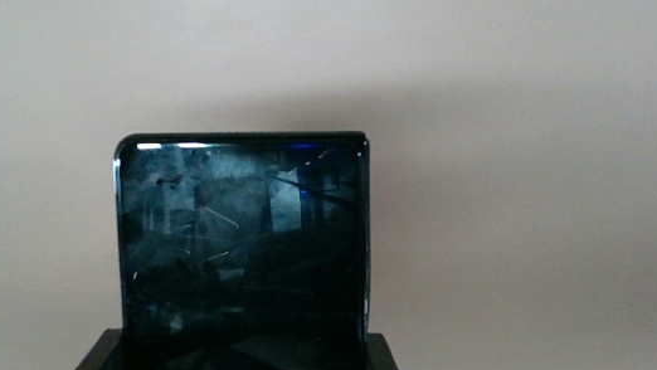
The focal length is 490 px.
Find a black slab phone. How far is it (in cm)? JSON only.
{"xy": [243, 227], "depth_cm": 13.3}
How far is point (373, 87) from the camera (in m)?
0.30
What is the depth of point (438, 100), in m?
0.30
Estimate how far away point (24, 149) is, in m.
0.32
